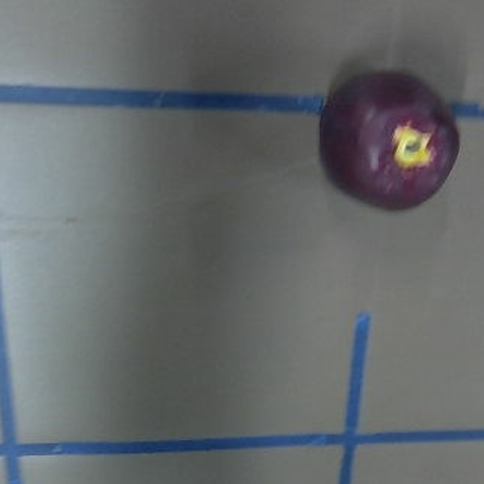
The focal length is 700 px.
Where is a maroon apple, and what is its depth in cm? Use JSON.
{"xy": [388, 131], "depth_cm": 35.1}
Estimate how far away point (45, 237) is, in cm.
42.4
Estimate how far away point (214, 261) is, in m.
0.444
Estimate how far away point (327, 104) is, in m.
0.382
